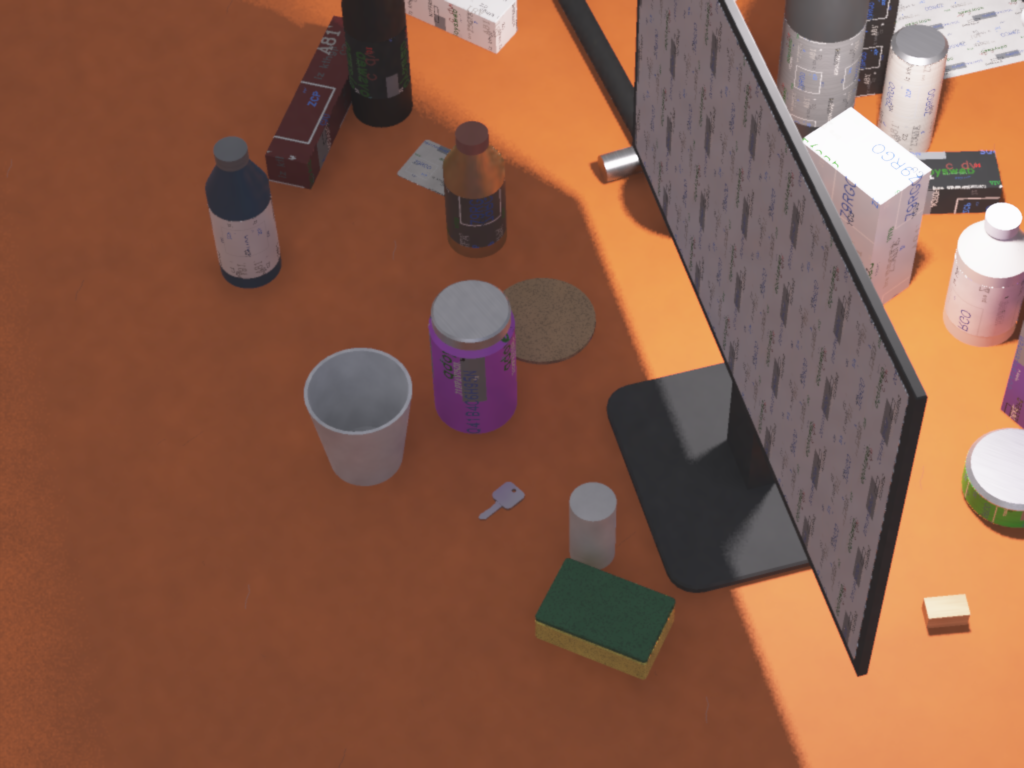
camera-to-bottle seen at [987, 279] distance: 191 centimetres.
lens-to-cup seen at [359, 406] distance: 192 centimetres.
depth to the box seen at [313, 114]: 212 centimetres.
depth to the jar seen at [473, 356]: 184 centimetres.
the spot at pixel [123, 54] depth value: 223 centimetres.
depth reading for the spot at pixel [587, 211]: 209 centimetres.
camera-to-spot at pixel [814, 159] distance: 192 centimetres.
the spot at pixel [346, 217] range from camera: 209 centimetres.
